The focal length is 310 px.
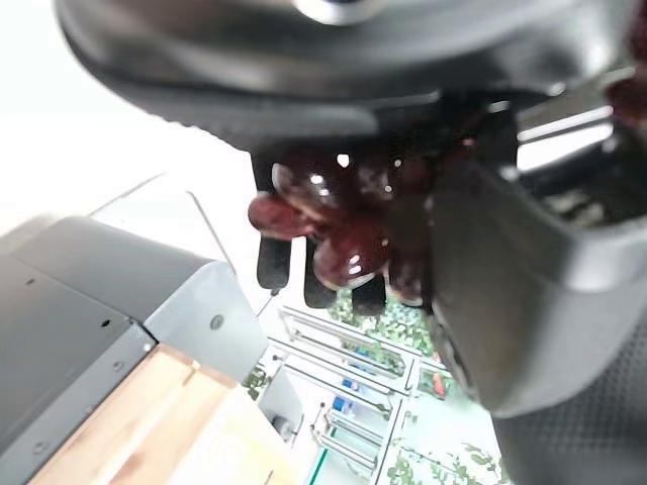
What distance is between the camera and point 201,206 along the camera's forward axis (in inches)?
32.85

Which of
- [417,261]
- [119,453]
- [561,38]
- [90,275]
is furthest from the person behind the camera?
[90,275]

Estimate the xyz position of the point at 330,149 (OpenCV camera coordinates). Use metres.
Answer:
(-0.002, -0.027, 0.080)

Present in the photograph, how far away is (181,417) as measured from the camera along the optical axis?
321 millimetres

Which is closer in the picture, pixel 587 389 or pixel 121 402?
pixel 587 389

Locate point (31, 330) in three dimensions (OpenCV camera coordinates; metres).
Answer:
(-0.375, 0.095, 0.372)

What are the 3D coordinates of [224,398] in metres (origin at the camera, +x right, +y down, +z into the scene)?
(-0.123, 0.156, 0.332)

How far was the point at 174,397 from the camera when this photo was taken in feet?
1.109

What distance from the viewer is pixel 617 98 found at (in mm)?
62

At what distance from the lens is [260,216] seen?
0.100 meters

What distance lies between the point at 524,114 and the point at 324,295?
4.02 inches

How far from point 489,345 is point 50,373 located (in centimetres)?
44.2

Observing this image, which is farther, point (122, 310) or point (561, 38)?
point (122, 310)

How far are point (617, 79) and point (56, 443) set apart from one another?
47.8 centimetres

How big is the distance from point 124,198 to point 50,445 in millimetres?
527

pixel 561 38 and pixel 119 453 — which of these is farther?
pixel 119 453

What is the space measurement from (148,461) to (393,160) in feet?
1.207

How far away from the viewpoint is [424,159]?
0.072 metres

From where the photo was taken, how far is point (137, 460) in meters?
0.296

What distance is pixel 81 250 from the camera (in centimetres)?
48.7

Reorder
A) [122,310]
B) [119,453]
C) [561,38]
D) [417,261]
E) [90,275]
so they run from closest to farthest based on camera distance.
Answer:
[561,38], [417,261], [119,453], [122,310], [90,275]

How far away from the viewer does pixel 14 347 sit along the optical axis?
0.356 meters

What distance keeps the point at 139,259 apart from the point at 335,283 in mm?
467
